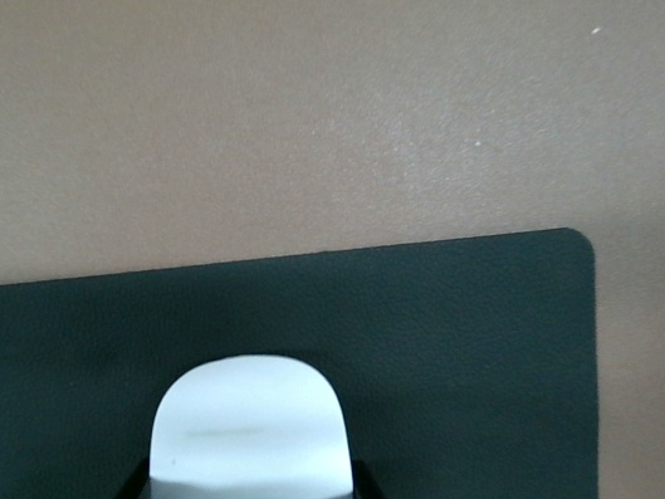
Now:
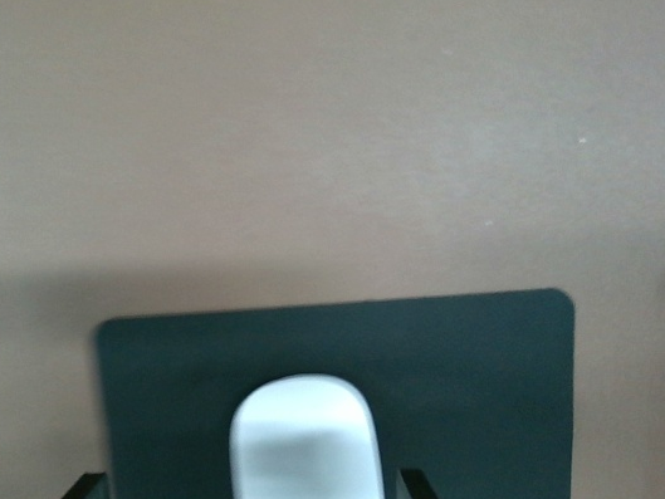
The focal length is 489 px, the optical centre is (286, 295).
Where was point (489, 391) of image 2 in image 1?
[489, 367]
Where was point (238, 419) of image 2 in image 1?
[160, 411]
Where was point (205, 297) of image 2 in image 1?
[109, 255]
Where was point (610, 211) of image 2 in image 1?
[634, 124]
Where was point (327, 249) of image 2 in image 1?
[268, 185]
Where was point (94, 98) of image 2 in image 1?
out of view
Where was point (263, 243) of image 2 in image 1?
[182, 179]
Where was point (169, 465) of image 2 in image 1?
[74, 482]
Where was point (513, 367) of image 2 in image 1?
[518, 334]
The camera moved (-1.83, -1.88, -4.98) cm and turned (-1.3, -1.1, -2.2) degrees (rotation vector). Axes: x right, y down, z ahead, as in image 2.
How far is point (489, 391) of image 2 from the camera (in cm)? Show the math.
Match in image 1: (489, 367)
Lens distortion: small
Without the rotation = (489, 367) rotated by (1.3, 1.1, 2.2) degrees = (497, 364)
Parallax in y = 364 - 391 = -27 px
Pixels from centre = 364 - 295 = 69 px
Depth = (focal length * move down - pixels from centre * move ahead) / parallax = (489 * (-1.88) - 69 * (-4.98)) / (-27) = (-919.32 - (-343.62)) / (-27) = -575.7 / (-27) = 21.3 cm
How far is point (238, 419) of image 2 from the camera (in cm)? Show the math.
Match in image 1: (160, 411)
Lens distortion: small
Without the rotation = (160, 411) rotated by (1.3, 1.1, 2.2) degrees = (166, 394)
Parallax in x = 166 - 238 = -72 px
Pixels from centre = 166 - 286 = -120 px
Depth = (focal length * move right - pixels from centre * move ahead) / parallax = (489 * (-1.83) - (-120) * (-4.98)) / (-72) = (-894.87 - 597.6) / (-72) = -1492.47 / (-72) = 20.7 cm
